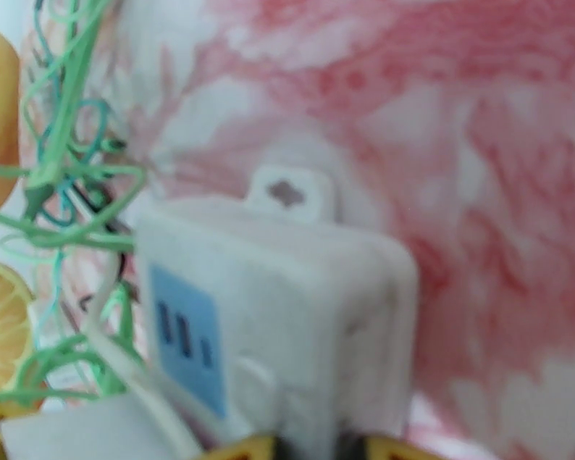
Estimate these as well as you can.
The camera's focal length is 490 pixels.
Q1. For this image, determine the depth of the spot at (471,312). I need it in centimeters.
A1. roughly 8.9 centimeters

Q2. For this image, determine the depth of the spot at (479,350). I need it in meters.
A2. roughly 0.088 meters

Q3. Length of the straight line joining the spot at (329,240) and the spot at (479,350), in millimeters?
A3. roughly 38 millimeters

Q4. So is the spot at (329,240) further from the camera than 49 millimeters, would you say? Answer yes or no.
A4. yes

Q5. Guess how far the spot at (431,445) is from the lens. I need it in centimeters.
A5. roughly 10.0 centimeters

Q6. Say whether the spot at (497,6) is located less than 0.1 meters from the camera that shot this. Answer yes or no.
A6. yes

